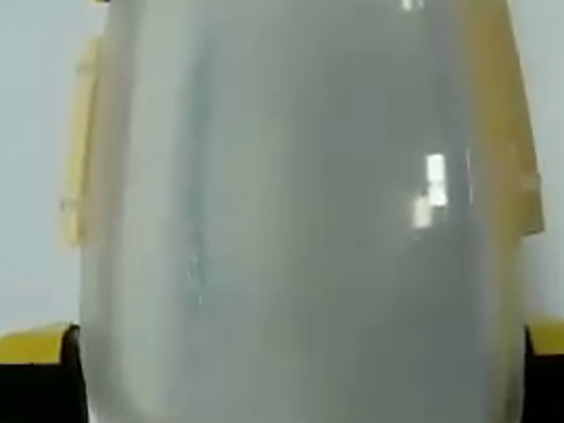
how far away is the surface at (74, 55) from the camera in this shot
21.0 cm
Can you tell me whether the surface at (30, 352) or the surface at (38, 176) is closer to the camera?
the surface at (30, 352)
Okay, the surface at (34, 95) versus the surface at (533, 42): which one's closer to the camera?
the surface at (533, 42)
From the camera, how far is the surface at (28, 153)?
21.3 cm
how far away is the surface at (87, 36) from the camera in this shot
20.9 cm
